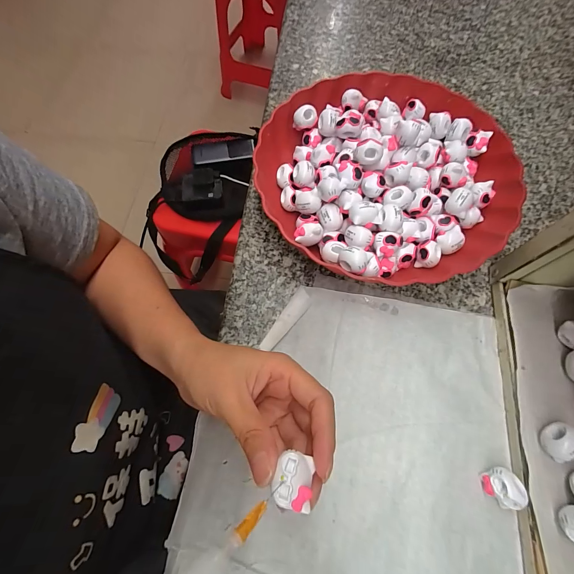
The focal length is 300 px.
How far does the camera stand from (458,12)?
17.49 inches

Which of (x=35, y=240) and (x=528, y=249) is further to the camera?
(x=528, y=249)

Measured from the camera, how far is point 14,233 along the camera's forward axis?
7.61 inches

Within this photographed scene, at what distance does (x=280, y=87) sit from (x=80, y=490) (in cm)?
45.3

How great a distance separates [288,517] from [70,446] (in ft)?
0.51

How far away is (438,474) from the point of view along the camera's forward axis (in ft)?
0.75

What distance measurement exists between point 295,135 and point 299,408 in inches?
11.13

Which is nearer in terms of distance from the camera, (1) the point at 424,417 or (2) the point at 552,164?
(1) the point at 424,417

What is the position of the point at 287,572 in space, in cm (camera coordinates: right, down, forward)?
(0.0, 19.3, 20.8)

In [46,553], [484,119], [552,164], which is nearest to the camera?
[46,553]

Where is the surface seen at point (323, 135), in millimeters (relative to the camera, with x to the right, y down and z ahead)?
(40, -163, 323)

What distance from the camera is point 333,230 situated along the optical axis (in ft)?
0.92

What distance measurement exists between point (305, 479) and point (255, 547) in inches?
4.25

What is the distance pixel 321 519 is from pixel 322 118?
356 mm

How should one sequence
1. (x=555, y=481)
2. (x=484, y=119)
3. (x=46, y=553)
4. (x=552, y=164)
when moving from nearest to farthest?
(x=46, y=553) < (x=555, y=481) < (x=484, y=119) < (x=552, y=164)

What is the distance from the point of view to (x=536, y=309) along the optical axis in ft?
0.84

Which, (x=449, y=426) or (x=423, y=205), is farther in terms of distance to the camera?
(x=423, y=205)

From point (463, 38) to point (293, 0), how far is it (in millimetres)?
263

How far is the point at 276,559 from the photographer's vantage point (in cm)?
21.1

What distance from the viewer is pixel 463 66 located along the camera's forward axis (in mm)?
401

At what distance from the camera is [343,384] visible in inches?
9.86

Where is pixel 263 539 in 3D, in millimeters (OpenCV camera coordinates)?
(-16, 176, 215)

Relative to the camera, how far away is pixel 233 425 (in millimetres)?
171
